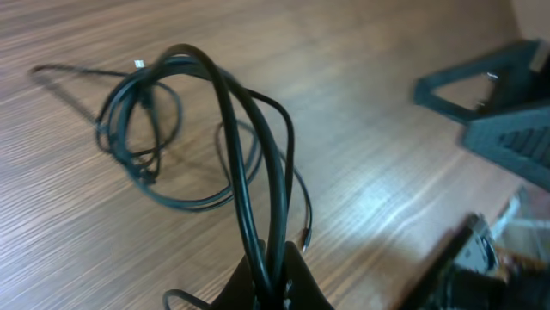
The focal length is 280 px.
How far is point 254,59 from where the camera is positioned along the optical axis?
1.065ft

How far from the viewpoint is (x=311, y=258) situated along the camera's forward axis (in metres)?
0.35

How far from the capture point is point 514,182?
23.21 inches

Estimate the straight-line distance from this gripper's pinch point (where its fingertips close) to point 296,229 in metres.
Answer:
0.25

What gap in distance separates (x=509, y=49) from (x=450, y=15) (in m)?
0.42

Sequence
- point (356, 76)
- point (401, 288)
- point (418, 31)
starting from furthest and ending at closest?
point (418, 31) → point (401, 288) → point (356, 76)

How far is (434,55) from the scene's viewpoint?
0.48 metres

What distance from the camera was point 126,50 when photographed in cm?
26.4

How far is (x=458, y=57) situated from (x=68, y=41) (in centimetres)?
59.4

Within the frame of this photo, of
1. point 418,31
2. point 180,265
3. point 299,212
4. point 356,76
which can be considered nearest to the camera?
point 180,265

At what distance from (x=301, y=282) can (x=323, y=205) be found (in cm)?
30.2

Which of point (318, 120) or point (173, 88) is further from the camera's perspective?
point (318, 120)

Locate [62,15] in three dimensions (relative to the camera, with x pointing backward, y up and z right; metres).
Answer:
(-0.242, 0.122, -0.187)

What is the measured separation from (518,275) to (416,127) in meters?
0.24

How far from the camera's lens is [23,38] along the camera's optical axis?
0.23 meters

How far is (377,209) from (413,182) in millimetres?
88

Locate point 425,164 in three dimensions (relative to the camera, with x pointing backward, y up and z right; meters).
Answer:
(-0.456, -0.015, 0.247)

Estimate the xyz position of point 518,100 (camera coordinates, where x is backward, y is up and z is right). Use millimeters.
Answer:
(-187, 37, 165)

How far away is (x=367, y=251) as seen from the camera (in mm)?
391

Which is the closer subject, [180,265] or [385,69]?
[180,265]

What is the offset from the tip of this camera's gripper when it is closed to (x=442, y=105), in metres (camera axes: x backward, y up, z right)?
(-0.097, 0.069, 0.117)

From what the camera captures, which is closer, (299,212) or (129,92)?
(129,92)

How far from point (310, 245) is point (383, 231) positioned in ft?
0.42

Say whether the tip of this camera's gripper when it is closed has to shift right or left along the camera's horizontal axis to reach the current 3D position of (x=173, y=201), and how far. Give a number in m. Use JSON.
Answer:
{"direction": "left", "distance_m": 0.100}

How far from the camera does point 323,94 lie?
1.204ft

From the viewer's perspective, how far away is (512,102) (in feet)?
0.61

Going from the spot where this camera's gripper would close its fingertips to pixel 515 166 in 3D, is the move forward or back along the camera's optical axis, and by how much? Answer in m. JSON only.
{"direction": "forward", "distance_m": 0.037}
